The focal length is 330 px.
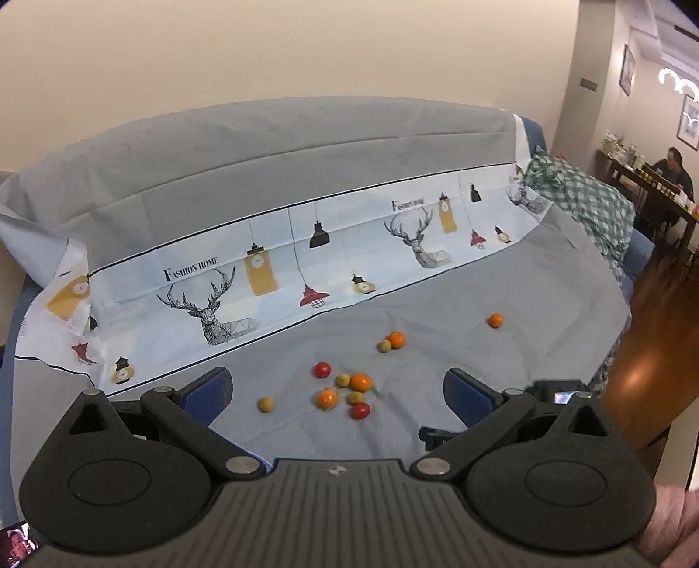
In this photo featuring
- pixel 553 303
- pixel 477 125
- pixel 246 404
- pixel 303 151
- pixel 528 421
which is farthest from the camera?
pixel 477 125

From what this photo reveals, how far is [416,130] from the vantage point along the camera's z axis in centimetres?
82.8

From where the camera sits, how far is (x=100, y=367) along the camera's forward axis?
54.7cm

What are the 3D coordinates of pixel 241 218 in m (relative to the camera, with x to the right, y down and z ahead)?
(-0.219, -0.163, 0.681)

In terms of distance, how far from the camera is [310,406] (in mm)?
573

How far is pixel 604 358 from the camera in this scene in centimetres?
69.5

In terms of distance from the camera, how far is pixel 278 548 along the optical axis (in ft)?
0.126

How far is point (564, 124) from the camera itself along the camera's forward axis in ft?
5.278

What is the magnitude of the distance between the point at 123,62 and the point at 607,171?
141.42 inches

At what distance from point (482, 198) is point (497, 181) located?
0.124 metres

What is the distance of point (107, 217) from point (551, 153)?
2.243 m

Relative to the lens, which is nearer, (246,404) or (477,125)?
(246,404)

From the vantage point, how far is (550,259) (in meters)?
0.974

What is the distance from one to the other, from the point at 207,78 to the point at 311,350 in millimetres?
663

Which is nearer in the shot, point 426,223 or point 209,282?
point 209,282

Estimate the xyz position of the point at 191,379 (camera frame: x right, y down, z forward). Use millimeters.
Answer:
(-295, 173, 581)

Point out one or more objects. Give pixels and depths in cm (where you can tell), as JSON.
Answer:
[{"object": "phone screen", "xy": [18, 540]}, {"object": "grey sheet", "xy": [503, 279], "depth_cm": 90.2}, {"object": "seated person", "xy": [675, 168]}, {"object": "dark wooden table", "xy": [655, 192]}, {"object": "white printed band", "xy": [306, 258]}, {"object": "green checked cloth", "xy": [586, 205], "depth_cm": 99.7}]

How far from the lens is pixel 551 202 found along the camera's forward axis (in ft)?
3.373
